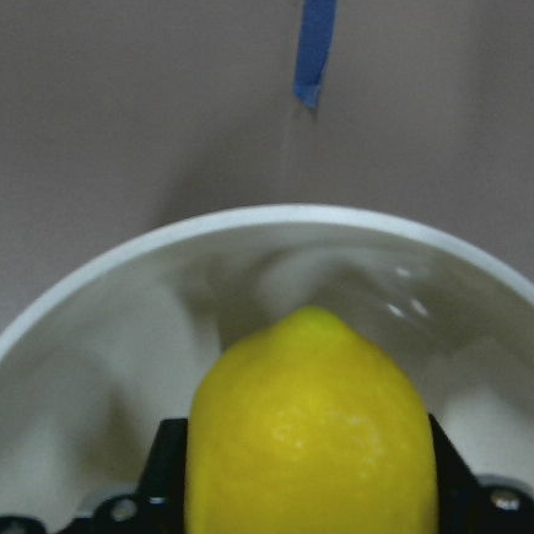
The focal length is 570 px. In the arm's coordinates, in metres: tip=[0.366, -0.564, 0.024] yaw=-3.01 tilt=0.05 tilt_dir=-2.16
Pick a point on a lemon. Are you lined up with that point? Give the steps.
Lemon: pixel (309, 436)
Spot straight below the gripper: (294, 444)
Error right in the image ≈ -0.001 m
Error up in the image ≈ 0.018 m
Image right, in the arm's axes = (cos(yaw), sin(yaw)) = (cos(-3.01), sin(-3.01)) = (-0.991, -0.131)
Image up, in the arm's axes = (-sin(yaw), cos(yaw)) = (0.131, -0.991)
Move = error right · image right + error up · image up = -0.001 · (-0.991, -0.131) + 0.018 · (0.131, -0.991) = (0.003, -0.018) m
Target = tip + move = (0.366, -0.564) + (0.003, -0.018) = (0.369, -0.582) m
Length of the move = √(0.003² + (-0.018)²) = 0.018 m
Lined up (within 0.02 m)? 0.018 < 0.02, so yes
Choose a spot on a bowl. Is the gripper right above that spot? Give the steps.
Bowl: pixel (263, 220)
Spot straight below the gripper: (294, 444)
Error right in the image ≈ -0.008 m
Error up in the image ≈ 0.064 m
Image right, in the arm's axes = (cos(yaw), sin(yaw)) = (cos(-3.01), sin(-3.01)) = (-0.991, -0.131)
Image up, in the arm's axes = (-sin(yaw), cos(yaw)) = (0.131, -0.991)
Move = error right · image right + error up · image up = -0.008 · (-0.991, -0.131) + 0.064 · (0.131, -0.991) = (0.016, -0.062) m
Target = tip + move = (0.366, -0.564) + (0.016, -0.062) = (0.382, -0.626) m
Length of the move = √(0.016² + (-0.062)²) = 0.064 m
Lined up (within 0.02 m)? 0.064 ≥ 0.02, so no
